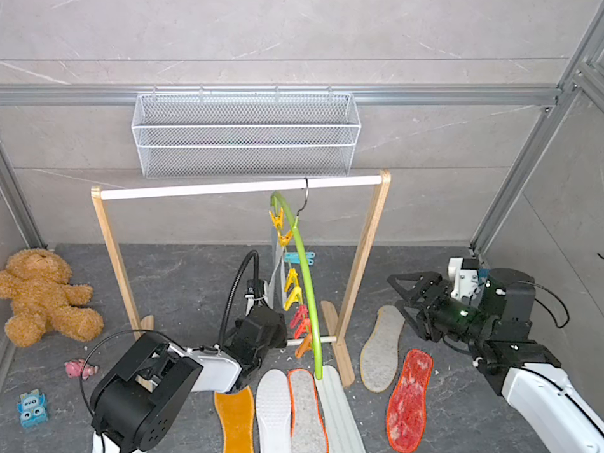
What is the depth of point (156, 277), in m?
1.169
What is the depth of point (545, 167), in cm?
103.4
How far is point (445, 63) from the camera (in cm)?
90.6
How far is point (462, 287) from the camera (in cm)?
76.4
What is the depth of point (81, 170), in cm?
109.0
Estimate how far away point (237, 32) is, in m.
0.850
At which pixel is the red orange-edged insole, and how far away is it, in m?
(407, 404), 0.946 m
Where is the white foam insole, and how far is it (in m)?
(276, 429), 0.908 m
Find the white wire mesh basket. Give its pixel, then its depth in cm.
(325, 142), 89.6 cm
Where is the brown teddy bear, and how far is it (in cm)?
(39, 291), 102.1 cm
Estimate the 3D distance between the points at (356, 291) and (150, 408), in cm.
47.9
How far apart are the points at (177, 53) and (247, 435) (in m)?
0.745
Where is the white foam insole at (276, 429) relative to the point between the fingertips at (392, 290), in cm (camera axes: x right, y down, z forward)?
-20.2, 27.3, 8.0
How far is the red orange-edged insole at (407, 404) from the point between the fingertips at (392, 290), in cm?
27.2
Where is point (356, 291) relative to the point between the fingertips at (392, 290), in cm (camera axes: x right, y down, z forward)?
-5.2, 0.3, 5.1
